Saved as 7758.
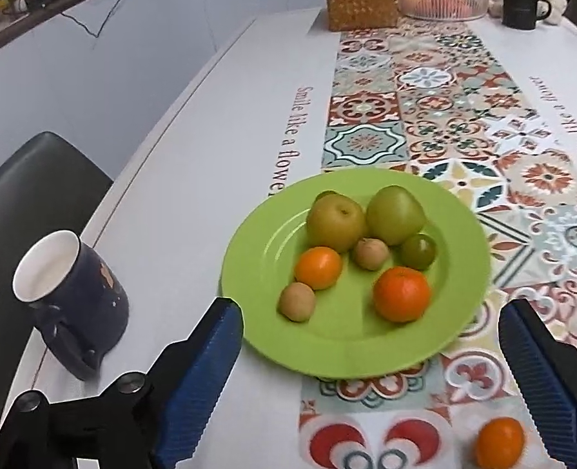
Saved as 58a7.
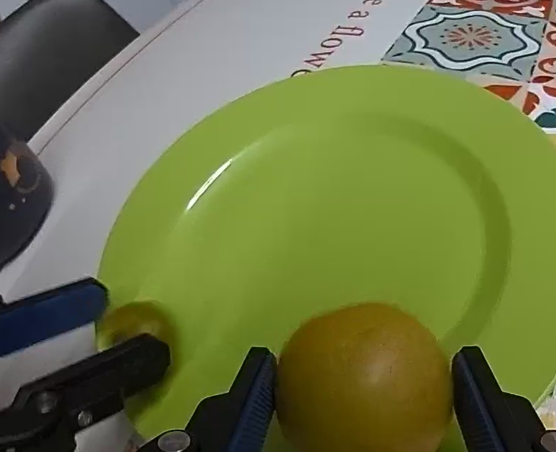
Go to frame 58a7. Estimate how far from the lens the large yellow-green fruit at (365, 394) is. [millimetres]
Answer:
98 mm.
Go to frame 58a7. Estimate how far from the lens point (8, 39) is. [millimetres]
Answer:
395 mm.
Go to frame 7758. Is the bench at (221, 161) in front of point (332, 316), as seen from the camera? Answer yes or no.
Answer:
No.
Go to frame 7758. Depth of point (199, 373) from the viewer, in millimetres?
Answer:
94 mm.
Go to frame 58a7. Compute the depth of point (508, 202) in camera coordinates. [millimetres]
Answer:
164 mm.
